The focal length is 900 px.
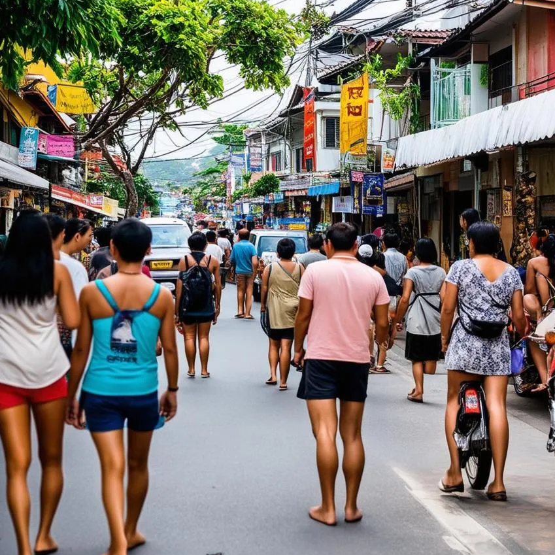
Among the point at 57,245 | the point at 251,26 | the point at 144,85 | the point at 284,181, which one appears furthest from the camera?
the point at 284,181

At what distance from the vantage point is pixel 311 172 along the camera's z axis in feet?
124

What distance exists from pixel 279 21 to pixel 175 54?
348 centimetres

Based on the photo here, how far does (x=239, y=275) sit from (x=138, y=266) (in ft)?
47.0

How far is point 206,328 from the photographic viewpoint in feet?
36.7

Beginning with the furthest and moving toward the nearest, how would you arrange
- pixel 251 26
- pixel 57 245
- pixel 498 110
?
pixel 251 26
pixel 498 110
pixel 57 245

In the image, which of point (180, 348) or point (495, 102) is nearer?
point (180, 348)

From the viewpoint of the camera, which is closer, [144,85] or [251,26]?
[251,26]

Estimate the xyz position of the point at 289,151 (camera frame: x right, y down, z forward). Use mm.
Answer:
(711, -7234, 51789)

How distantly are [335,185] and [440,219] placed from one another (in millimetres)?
6677

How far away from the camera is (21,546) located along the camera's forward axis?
174 inches

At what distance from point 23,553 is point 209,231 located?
13.9m

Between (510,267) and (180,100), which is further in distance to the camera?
(180,100)

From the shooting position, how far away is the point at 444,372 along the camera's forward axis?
12366mm

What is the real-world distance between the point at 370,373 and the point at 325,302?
6.58m

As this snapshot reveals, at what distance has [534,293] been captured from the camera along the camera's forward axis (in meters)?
9.18

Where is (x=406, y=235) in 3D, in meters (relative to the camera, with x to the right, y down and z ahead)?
(3.84, -1.26, 26.76)

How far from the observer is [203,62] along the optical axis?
18658 mm

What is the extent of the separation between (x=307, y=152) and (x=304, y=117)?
561 cm

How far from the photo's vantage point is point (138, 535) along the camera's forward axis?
4.92 meters

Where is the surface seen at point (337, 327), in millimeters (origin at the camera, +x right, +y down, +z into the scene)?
(371, 311, 5557)

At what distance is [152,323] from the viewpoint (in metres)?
4.68

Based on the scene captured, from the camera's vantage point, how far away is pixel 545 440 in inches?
323
